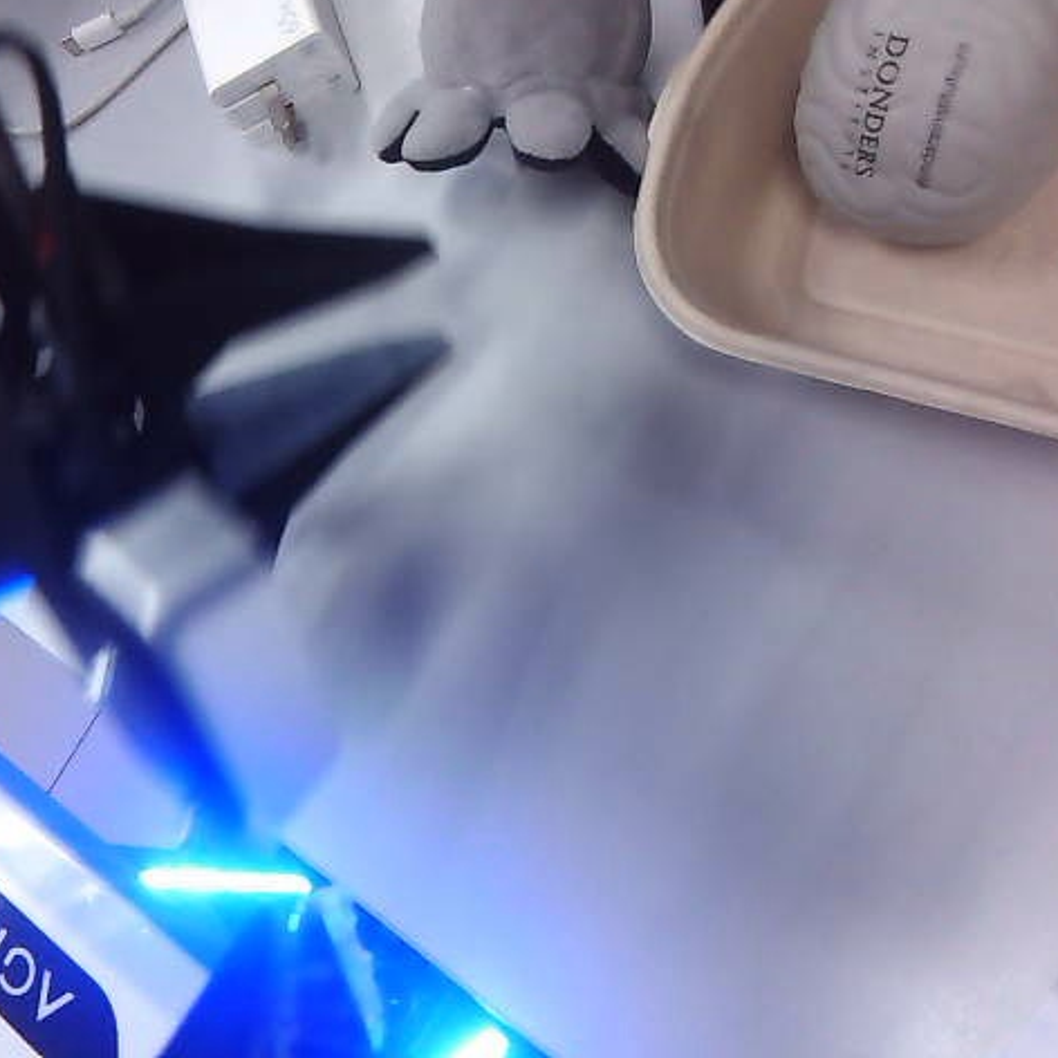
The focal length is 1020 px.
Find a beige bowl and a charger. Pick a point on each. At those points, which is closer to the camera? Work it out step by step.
Beige bowl: at (973, 328), depth ≈ 25.3 cm
Charger: at (270, 43), depth ≈ 32.3 cm
Compare the depths: 25.3 < 32.3
Answer: beige bowl
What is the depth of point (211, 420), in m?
0.26
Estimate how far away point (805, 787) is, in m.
0.25
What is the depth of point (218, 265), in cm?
23.4
